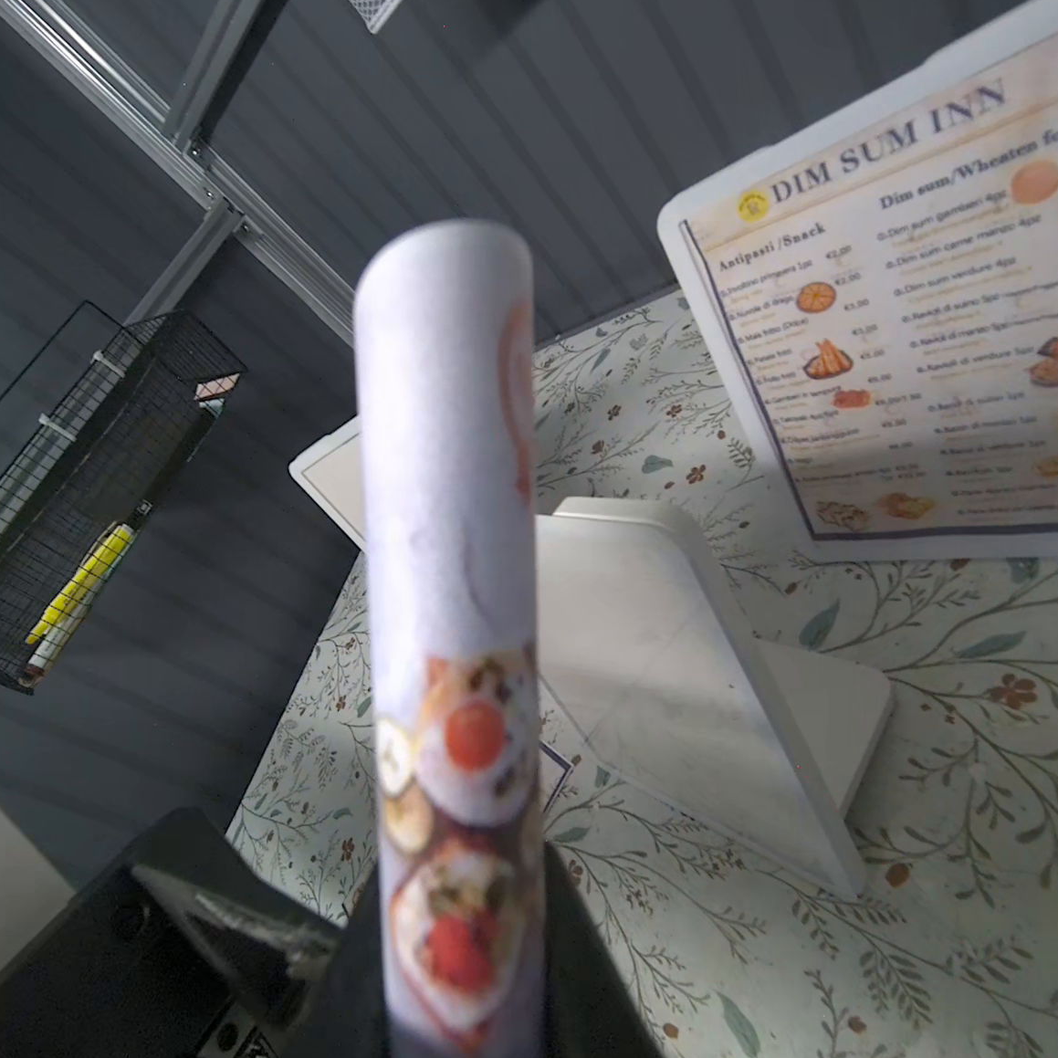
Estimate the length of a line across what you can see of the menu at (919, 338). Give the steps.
Real size ≈ 19.2 cm
Edge pixels: (892, 113), (943, 534)
Size in the image = sqrt((943 - 892)^2 + (534 - 113)^2) = 424 px
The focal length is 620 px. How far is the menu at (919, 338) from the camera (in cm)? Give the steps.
Depth = focal length * real size / size in the image = 620 * 19.2 / 424 = 28.1 cm
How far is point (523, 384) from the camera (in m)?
0.072
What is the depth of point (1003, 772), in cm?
26.7
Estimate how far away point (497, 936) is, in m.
0.069
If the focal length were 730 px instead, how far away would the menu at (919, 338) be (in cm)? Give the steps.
Depth = focal length * real size / size in the image = 730 * 19.2 / 424 = 33.1 cm
